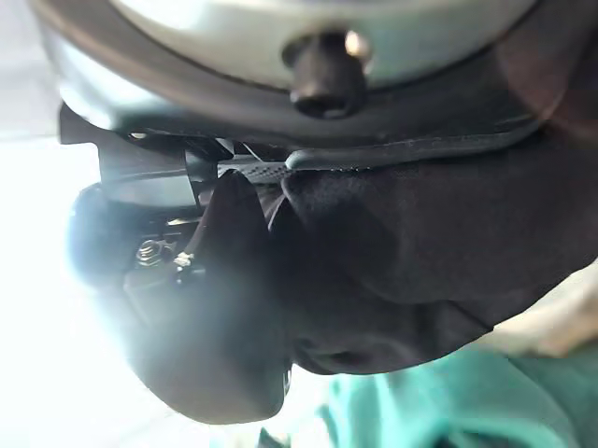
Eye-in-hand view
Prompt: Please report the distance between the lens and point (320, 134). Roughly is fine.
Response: 6cm

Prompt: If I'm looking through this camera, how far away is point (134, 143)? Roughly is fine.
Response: 6cm

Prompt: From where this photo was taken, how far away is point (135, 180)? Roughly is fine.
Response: 6cm

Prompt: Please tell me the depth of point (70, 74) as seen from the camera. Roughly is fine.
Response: 4cm

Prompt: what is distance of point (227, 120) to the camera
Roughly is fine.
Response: 5cm

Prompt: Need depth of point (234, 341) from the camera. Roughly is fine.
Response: 6cm

